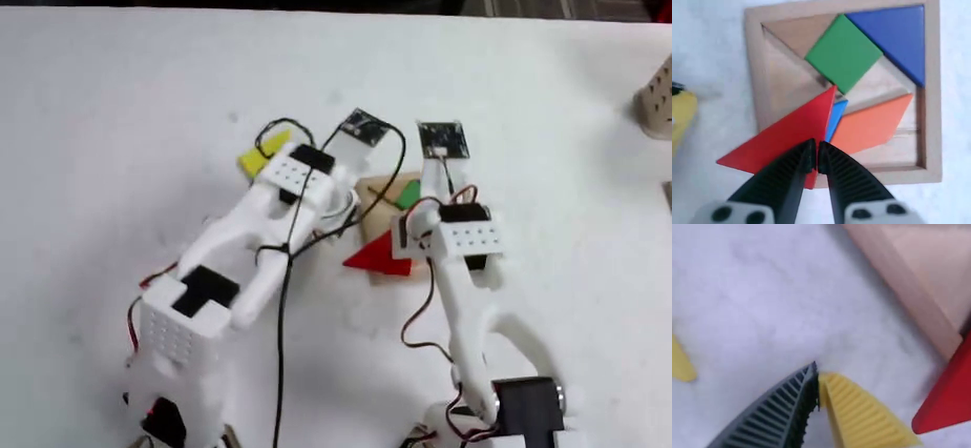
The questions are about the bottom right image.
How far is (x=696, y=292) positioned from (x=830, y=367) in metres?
0.07

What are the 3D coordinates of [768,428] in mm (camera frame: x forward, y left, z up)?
(88, 17, -29)

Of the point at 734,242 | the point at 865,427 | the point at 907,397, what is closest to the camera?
the point at 865,427

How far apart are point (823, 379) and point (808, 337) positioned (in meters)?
0.02

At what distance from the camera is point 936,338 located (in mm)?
116

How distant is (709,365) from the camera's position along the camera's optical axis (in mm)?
130

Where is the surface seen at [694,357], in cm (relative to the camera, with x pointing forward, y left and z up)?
(12.9, 5.9, -1.0)

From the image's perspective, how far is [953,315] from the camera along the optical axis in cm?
11.6

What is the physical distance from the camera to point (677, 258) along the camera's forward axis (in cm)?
11.3

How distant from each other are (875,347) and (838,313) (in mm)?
24

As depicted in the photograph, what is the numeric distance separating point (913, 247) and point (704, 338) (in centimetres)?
9.9

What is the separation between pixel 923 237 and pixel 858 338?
5.0cm

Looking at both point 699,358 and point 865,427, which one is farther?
point 699,358

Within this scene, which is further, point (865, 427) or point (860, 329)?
point (860, 329)

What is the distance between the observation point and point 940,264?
0.11 metres

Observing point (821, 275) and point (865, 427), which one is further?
point (821, 275)

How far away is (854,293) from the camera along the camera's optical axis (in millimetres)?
116

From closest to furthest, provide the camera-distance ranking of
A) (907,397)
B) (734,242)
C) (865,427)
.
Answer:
(865,427), (734,242), (907,397)

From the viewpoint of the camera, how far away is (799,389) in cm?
10.9

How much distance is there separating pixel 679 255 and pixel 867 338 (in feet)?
0.29

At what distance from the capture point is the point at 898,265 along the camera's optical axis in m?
0.10

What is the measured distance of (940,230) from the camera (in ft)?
0.34

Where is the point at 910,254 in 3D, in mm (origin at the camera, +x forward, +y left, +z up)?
(108, -36, 33)
